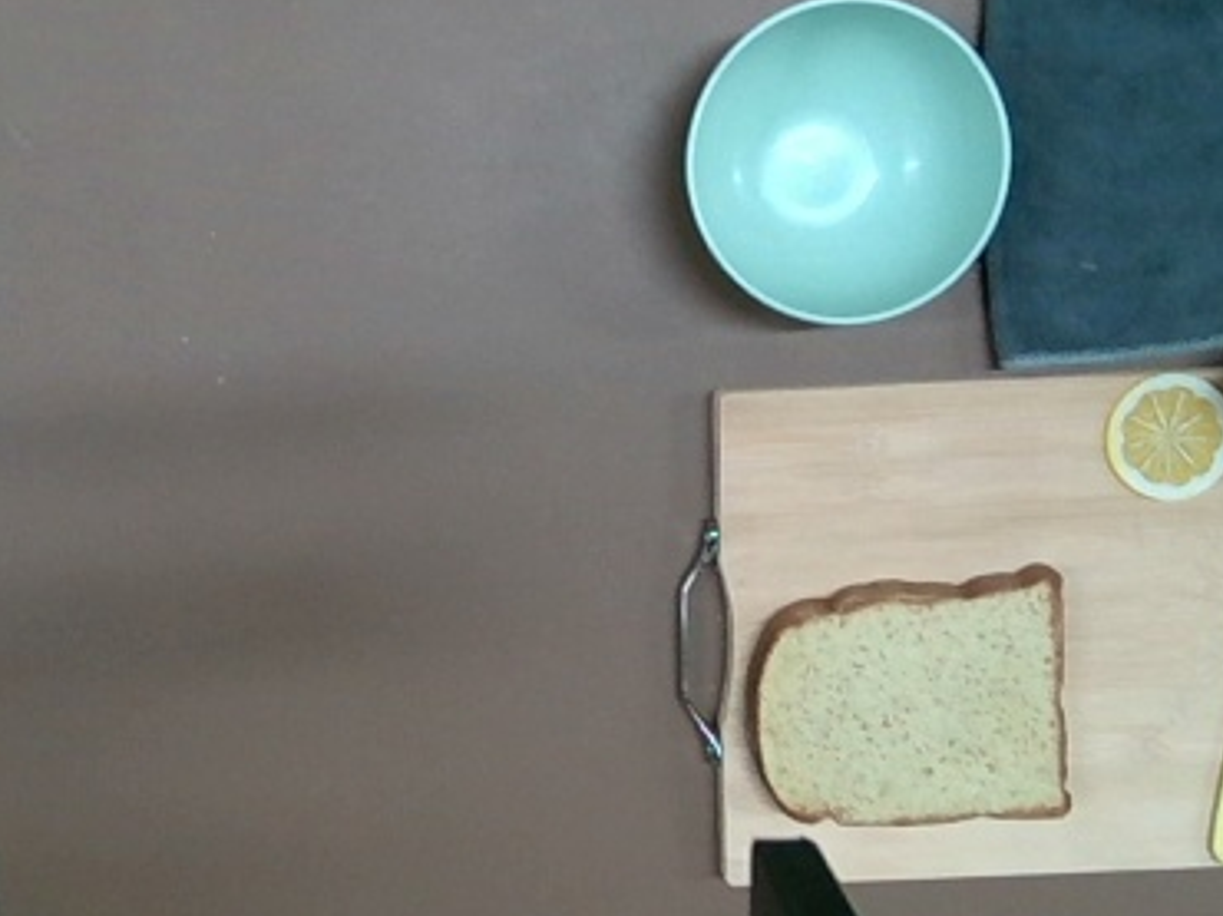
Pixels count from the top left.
- Scanning this image left to right, as in English, would you reach the cutting board at (953, 481) after or before the centre?
- after
- If you counted objects on each side of the photo's vertical midline, which side's count, right or left, would include the cutting board at (953, 481)?
- right
